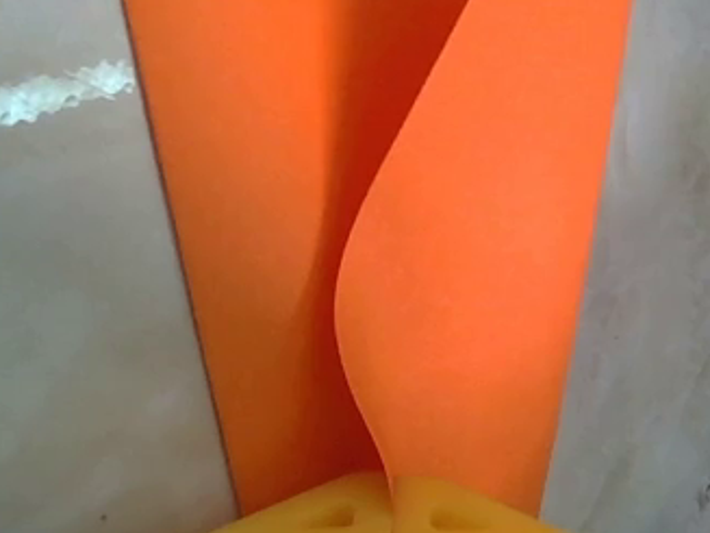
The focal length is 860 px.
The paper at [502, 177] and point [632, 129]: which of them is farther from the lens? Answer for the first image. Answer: Point [632, 129].
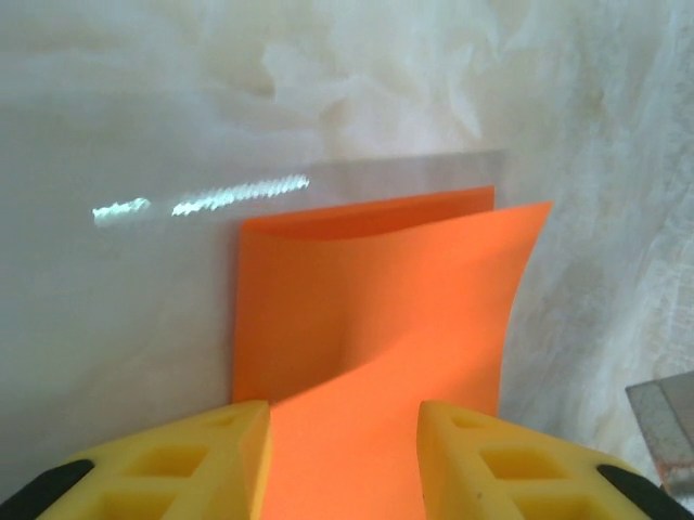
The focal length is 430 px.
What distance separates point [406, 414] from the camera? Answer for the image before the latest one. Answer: About 100 mm.
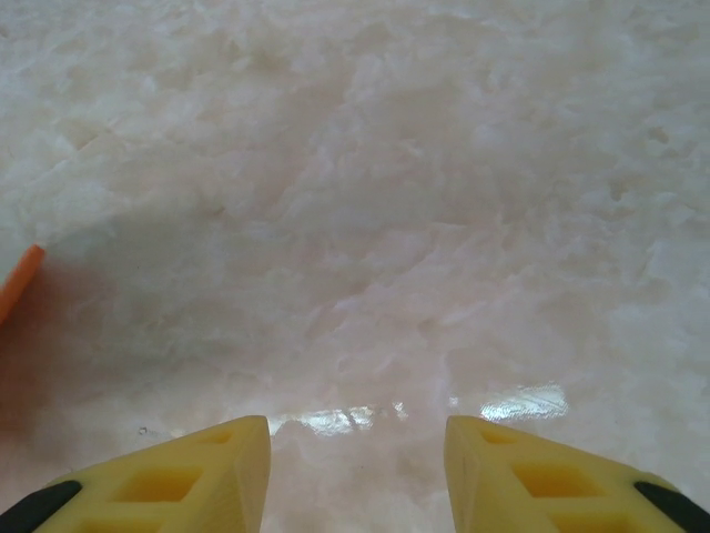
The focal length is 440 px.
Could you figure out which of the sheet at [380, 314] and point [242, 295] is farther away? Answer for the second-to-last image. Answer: The sheet at [380, 314].
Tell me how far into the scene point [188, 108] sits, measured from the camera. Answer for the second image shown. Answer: About 73 mm.
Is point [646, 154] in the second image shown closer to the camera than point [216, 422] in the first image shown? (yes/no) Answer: No.
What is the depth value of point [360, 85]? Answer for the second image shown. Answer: About 96 mm.
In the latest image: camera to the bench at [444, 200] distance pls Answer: About 294 mm.
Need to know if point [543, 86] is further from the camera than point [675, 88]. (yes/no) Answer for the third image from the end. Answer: No.
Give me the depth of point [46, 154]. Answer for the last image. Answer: About 349 mm.
